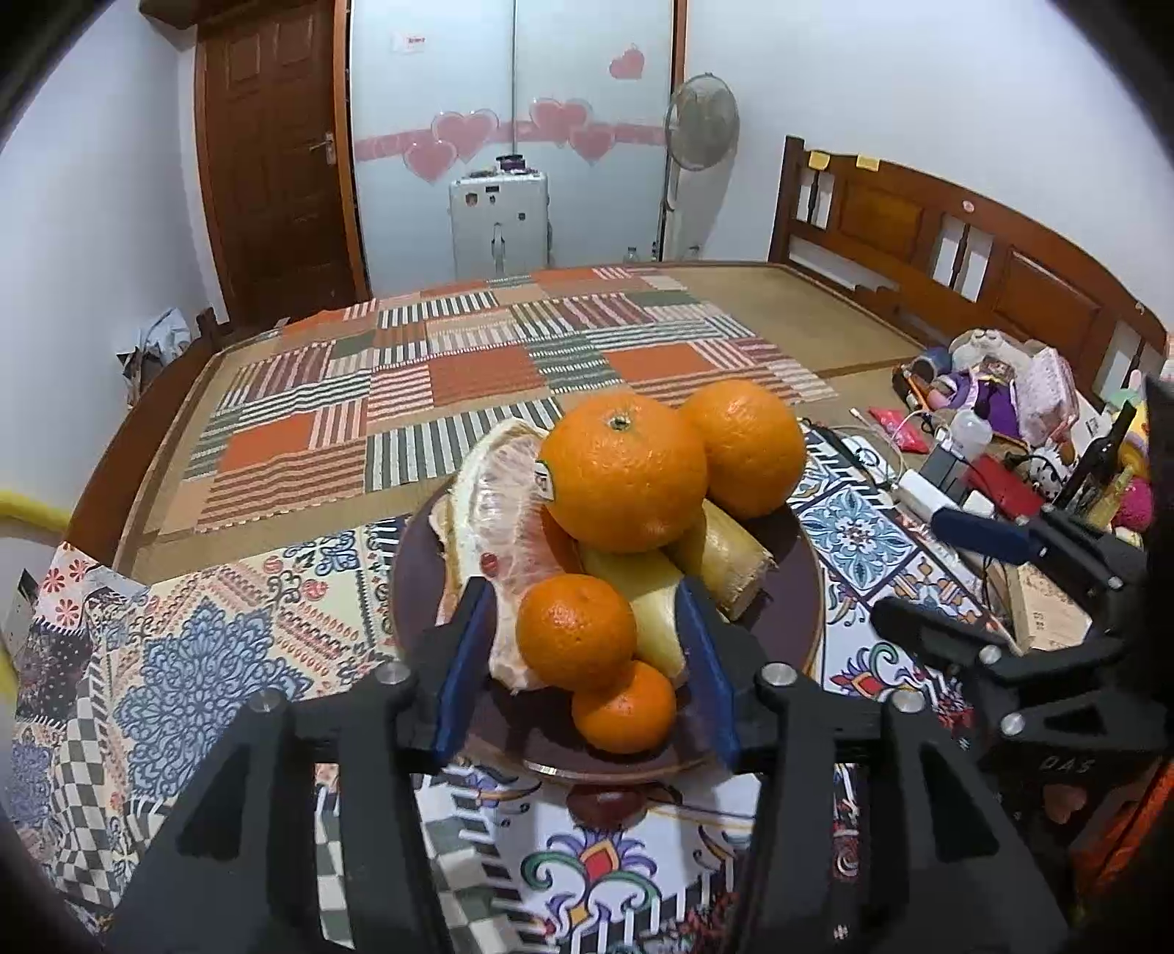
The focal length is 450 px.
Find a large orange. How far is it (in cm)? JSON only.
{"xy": [621, 465], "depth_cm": 14.6}
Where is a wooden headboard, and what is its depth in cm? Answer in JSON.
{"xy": [894, 220], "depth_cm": 94.7}
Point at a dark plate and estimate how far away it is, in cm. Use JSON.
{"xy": [527, 726], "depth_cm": 14.2}
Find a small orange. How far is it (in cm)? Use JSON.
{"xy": [629, 717], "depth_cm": 12.5}
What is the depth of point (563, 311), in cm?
95.4
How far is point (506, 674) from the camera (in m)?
0.134
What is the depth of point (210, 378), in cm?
78.1
